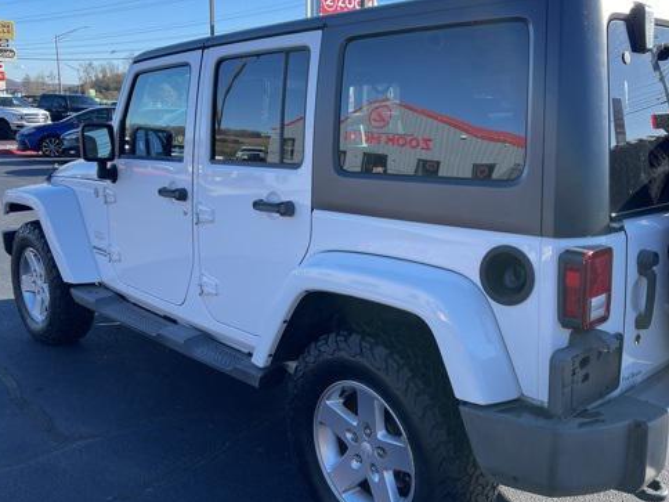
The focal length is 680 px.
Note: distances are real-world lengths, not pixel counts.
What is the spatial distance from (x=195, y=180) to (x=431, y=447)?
188cm

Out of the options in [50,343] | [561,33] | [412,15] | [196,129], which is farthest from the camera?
[50,343]

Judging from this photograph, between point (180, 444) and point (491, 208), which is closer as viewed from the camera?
point (491, 208)

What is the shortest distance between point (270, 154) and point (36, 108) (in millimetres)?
29475

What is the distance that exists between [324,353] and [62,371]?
2.67 m

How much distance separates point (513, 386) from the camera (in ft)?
7.34

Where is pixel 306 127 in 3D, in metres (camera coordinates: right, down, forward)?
(-0.12, -0.53, 2.92)

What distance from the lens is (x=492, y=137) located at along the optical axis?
7.43 ft

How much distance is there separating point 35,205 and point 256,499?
2752 millimetres

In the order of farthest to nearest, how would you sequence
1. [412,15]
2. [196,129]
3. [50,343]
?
1. [50,343]
2. [196,129]
3. [412,15]

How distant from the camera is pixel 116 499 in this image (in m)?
3.18

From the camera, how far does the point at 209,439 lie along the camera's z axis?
12.2ft

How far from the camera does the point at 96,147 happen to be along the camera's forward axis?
4259 mm

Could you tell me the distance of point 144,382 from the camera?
14.7 ft

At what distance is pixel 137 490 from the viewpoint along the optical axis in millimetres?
3252

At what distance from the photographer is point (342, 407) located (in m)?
2.78

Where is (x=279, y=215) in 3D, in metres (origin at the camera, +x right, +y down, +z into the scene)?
(-0.24, -0.16, 2.98)

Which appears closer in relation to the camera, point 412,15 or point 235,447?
point 412,15

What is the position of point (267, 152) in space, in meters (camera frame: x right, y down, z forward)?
(-0.31, -0.45, 3.16)

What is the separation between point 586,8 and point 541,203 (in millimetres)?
622

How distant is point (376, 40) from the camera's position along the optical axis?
8.66 feet

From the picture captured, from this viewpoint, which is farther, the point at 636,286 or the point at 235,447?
the point at 235,447

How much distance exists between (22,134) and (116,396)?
19.3 m
